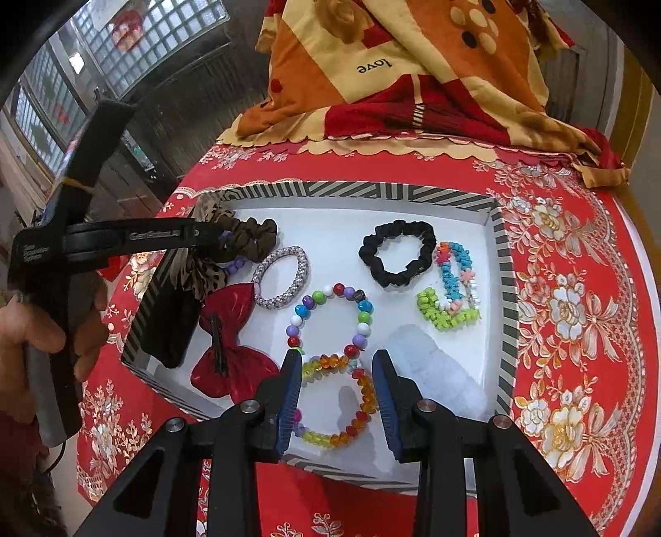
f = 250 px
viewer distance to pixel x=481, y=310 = 17.5cm.
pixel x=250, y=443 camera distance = 6.5cm.
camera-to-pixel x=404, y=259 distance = 21.1cm.
